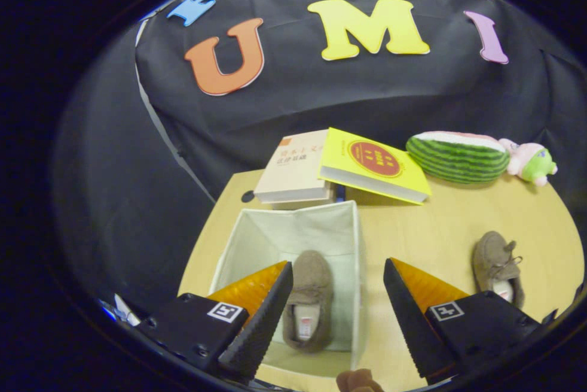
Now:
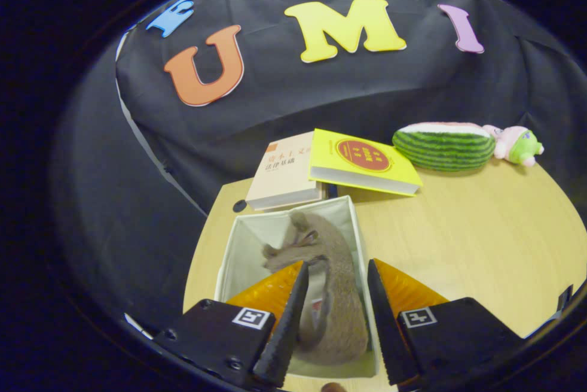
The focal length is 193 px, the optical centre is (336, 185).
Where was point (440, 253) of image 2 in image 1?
[437, 265]
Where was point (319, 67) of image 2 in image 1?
[339, 65]
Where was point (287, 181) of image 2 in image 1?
[296, 178]
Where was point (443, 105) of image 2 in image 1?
[462, 114]
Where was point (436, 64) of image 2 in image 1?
[458, 72]
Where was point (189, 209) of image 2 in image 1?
[198, 194]
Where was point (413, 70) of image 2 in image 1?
[434, 76]
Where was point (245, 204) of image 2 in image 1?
[253, 195]
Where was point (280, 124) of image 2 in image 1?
[295, 120]
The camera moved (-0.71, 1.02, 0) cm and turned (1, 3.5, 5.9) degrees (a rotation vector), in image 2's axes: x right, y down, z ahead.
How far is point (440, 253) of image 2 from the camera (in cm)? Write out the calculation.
In image 1: (437, 265)
Lens distortion: too large to triangulate
Estimated depth ≈ 31.1 cm
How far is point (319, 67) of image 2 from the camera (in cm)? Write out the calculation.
In image 1: (339, 65)
Lens distortion: too large to triangulate
Estimated depth ≈ 48.9 cm
